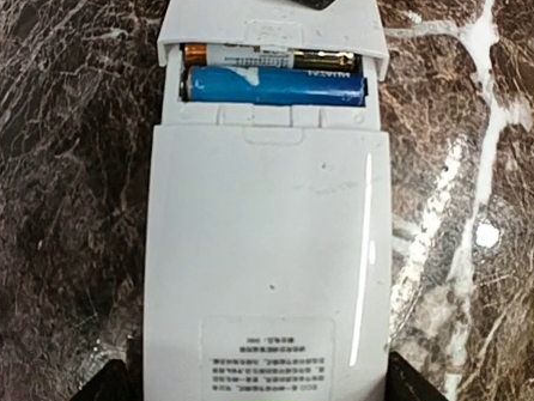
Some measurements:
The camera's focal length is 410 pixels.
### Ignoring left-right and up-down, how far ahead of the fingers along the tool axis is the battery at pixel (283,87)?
0.030 metres

